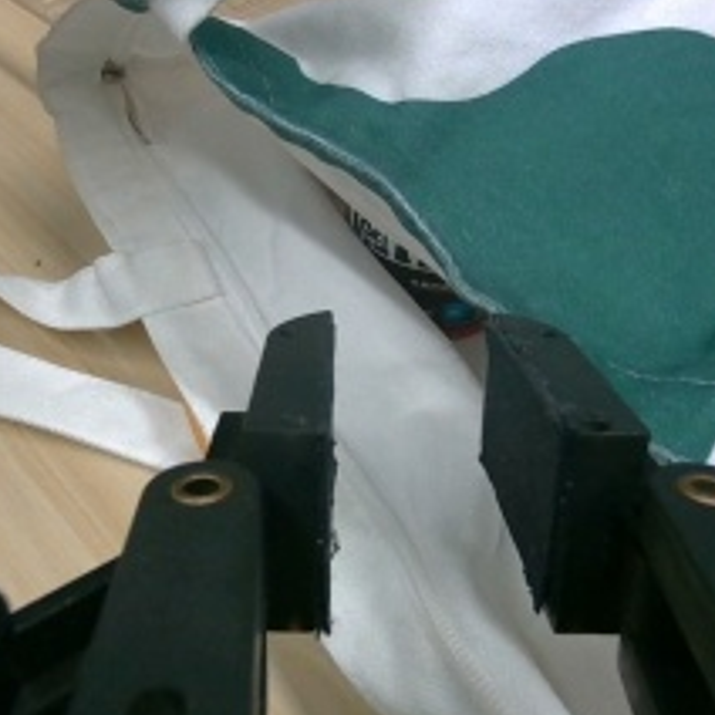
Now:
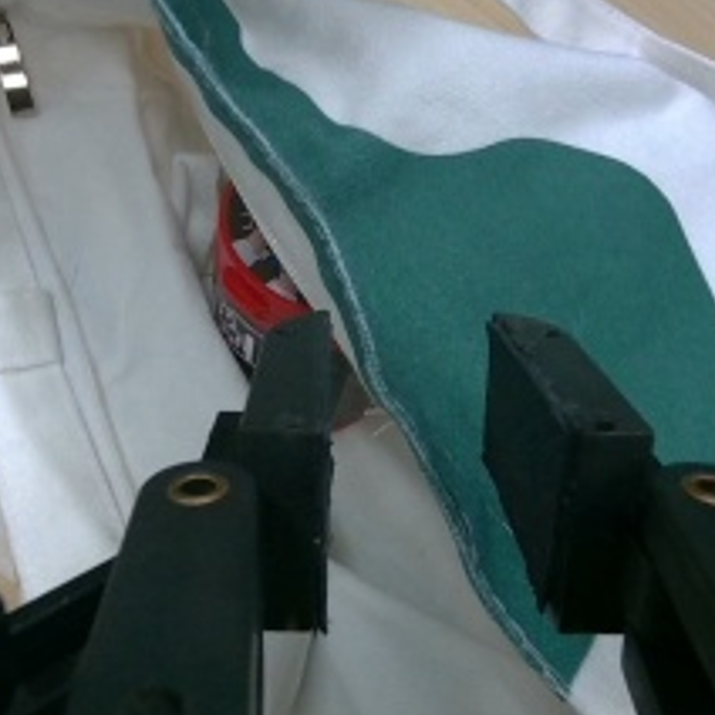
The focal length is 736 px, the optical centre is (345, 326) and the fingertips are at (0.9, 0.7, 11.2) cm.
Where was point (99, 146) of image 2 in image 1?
[226, 136]
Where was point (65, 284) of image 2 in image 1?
[214, 235]
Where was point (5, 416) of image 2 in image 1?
[181, 341]
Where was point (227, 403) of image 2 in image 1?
[381, 301]
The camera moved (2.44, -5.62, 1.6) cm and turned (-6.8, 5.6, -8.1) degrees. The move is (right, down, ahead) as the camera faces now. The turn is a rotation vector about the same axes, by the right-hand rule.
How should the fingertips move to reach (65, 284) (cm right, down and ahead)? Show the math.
In image 1: (214, 235)
Lens distortion: small
Without the rotation = (214, 235) rotated by (6.8, -5.6, 8.1) degrees = (156, 118)
Shift in y = 118 − 284 = -166 px
Pixels from centre = 118 − 326 = -208 px
Depth = (focal length × move down − pixels from centre × move ahead) / shift = (736 × (-5.62) − (-208) × 1.6) / (-166) = (-4136.32 − (-332.8)) / (-166) = -3803.52 / (-166) = 22.9 cm
Right of the camera = (x − centre x) × depth / focal length = (65 − 345) × 22.9 / 736 = -8.7 cm
Down from the camera = (y − centre y) × depth / focal length = (284 − 326) × 22.9 / 736 = -1.3 cm
Offset = (right, down, depth) − fingertips = (-8.7, -1.3, 22.9) − (0.9, 0.7, 11.2) = (-9.6, -2.0, 11.7) cm
Between the fingers? no
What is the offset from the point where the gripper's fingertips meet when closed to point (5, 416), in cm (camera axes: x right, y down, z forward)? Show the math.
In image 1: (181, 341)
Lens distortion: small
Without the rotation = (181, 341) rotated by (6.8, -5.6, 8.1) degrees = (108, 224)
Shift in y = 224 − 416 = -192 px
Pixels from centre = 224 − 326 = -102 px
Depth = (focal length × move down − pixels from centre × move ahead) / shift = (736 × (-5.62) − (-102) × 1.6) / (-192) = (-4136.32 − (-163.2)) / (-192) = -3973.12 / (-192) = 20.7 cm
Right of the camera = (x − centre x) × depth / focal length = (5 − 345) × 20.7 / 736 = -9.6 cm
Down from the camera = (y − centre y) × depth / focal length = (416 − 326) × 20.7 / 736 = 2.5 cm
Offset = (right, down, depth) − fingertips = (-9.6, 2.5, 20.7) − (0.9, 0.7, 11.2) = (-10.5, 1.8, 9.5) cm
Between the fingers? no
